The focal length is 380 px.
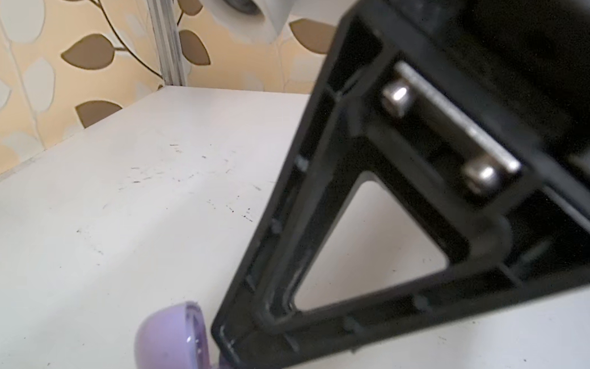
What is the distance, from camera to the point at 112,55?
67.8 centimetres

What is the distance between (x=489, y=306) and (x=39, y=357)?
292 mm

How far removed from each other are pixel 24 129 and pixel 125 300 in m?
0.41

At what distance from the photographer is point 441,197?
0.268 ft

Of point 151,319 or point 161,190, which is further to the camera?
point 161,190

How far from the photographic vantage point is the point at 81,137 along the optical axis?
22.73 inches

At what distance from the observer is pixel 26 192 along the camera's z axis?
1.444 ft

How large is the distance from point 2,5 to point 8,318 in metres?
0.44

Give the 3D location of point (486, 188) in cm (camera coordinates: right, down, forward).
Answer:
(3.4, 0.1, 7.5)

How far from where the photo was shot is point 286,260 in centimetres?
9.2

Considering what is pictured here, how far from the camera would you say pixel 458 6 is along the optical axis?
0.272 ft

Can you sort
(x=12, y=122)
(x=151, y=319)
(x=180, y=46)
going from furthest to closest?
(x=180, y=46) → (x=12, y=122) → (x=151, y=319)

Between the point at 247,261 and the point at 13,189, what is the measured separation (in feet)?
1.65

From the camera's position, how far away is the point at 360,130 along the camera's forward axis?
0.301 feet

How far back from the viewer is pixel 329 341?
8.4cm

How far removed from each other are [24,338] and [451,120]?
1.045 ft

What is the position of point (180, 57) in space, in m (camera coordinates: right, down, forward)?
(-0.250, -0.252, 0.808)

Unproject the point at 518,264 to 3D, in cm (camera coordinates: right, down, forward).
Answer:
(3.8, 1.3, 7.1)

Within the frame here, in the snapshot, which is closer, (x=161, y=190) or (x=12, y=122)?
(x=161, y=190)

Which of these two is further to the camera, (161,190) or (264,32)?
(161,190)

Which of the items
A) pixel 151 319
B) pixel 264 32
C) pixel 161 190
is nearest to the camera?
pixel 151 319

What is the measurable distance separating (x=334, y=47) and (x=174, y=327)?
7.3 centimetres

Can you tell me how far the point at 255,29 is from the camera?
0.14 m
